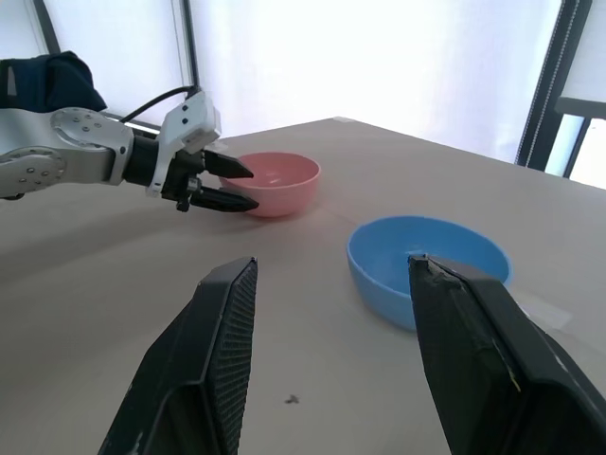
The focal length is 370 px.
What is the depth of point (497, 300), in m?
0.070
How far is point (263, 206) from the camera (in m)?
0.444
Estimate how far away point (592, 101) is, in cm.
74.9
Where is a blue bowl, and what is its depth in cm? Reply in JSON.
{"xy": [382, 245], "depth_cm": 34.6}
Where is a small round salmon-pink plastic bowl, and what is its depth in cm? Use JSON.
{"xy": [276, 191], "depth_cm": 43.0}
